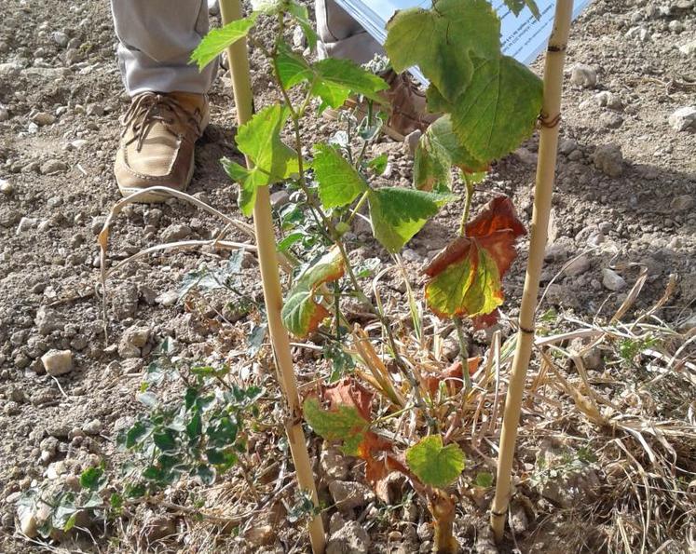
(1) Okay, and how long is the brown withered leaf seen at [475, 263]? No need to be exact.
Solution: Roughly 0.10 metres
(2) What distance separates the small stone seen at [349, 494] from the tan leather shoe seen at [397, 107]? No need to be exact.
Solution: Roughly 0.66 metres
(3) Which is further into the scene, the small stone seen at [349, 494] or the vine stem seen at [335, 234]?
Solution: The small stone
